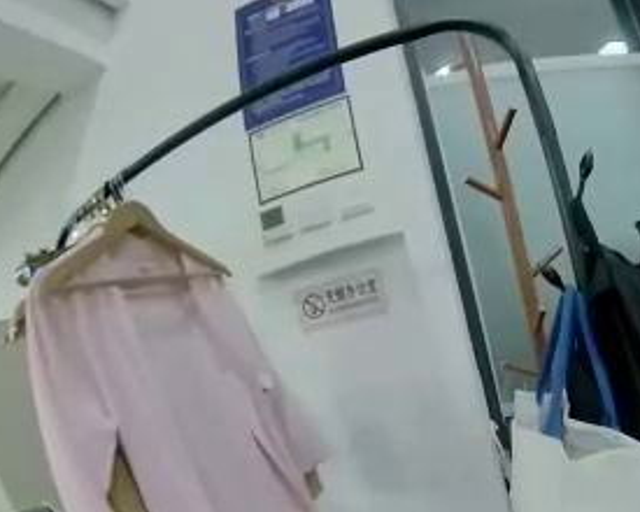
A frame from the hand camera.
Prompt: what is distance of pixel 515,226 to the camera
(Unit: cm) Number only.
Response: 68.7

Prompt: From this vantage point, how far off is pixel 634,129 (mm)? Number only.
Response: 982

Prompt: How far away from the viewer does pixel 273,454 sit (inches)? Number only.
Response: 29.0

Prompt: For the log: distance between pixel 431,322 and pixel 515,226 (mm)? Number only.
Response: 334

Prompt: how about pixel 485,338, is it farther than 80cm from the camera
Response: Yes.

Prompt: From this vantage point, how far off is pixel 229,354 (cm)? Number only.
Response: 79.5

